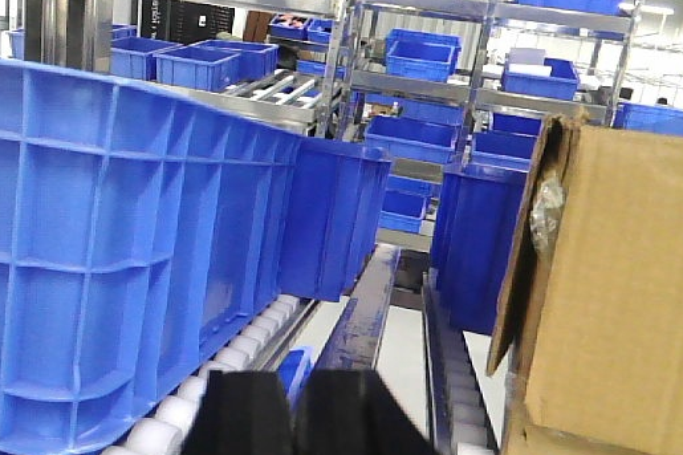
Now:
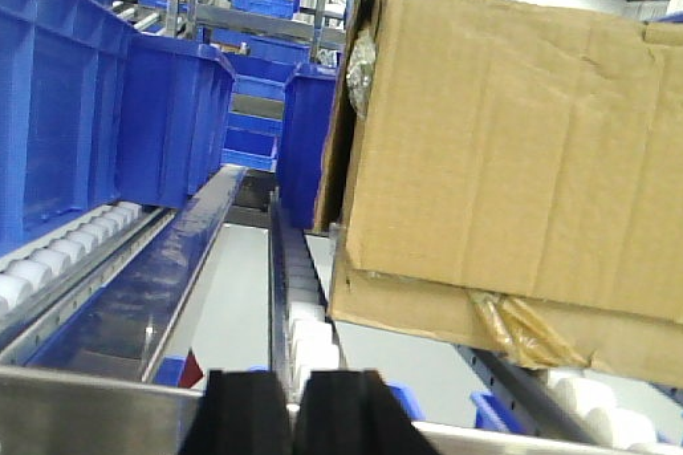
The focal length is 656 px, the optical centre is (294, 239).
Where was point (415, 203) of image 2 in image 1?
[607, 360]
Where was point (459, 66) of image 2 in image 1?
[662, 215]
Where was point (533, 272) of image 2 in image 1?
out of view
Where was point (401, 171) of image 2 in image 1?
[590, 324]
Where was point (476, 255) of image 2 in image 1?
[680, 423]
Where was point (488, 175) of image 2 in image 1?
out of view
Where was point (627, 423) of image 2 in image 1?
out of view
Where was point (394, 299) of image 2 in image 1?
out of view
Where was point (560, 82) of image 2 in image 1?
out of view
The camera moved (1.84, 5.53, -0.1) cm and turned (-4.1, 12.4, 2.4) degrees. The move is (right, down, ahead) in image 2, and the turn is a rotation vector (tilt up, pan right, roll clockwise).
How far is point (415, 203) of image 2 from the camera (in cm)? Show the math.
Same point in image 1: (607, 360)
Lens distortion: small
Without the rotation = (607, 360) rotated by (4.1, -12.4, -2.4) degrees = (448, 296)
Shift in y = 296 - 203 = 93 px
Pixels from centre = 296 - 239 = 57 px
Depth = (focal length · move down - pixels from centre · move ahead) / shift = (656 · 5.53 - 57 · (-0.1)) / 93 = (3627.68 - (-5.7)) / 93 = 3633.38 / 93 = 39.1 cm
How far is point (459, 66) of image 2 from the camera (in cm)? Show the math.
Same point in image 1: (662, 215)
Lens distortion: small
Without the rotation = (662, 215) rotated by (4.1, -12.4, -2.4) degrees = (493, 161)
Shift in y = 161 - 66 = 95 px
Pixels from centre = 161 - 239 = -78 px
Depth = (focal length · move down - pixels from centre · move ahead) / shift = (656 · 5.53 - (-78) · (-0.1)) / 95 = (3627.68 - 7.8) / 95 = 3619.88 / 95 = 38.1 cm
